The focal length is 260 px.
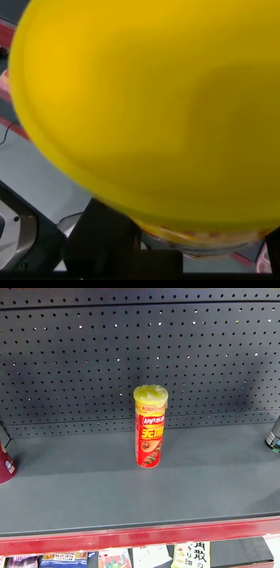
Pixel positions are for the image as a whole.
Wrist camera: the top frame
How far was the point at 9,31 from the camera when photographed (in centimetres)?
43.1

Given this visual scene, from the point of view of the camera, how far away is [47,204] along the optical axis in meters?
1.272

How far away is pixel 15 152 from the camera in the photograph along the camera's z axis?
1407mm

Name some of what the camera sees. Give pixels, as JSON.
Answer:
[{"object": "yellow lid", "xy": [217, 101]}]

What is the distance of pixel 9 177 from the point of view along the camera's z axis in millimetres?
1365

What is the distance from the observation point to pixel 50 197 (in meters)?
1.280

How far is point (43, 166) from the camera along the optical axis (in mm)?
1352

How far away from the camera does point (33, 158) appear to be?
1371mm
